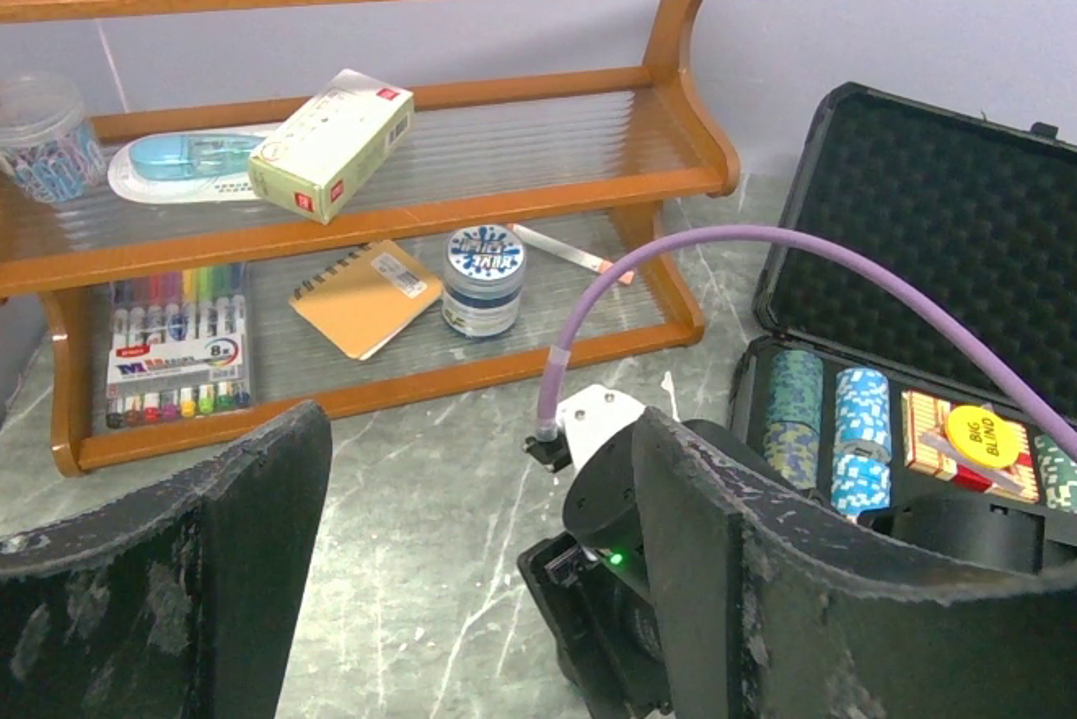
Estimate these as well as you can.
> Quick one: is the cream carton under 40 mm wide? Yes or no?
No
> Which one is closer up, the cream carton or the yellow button?
cream carton
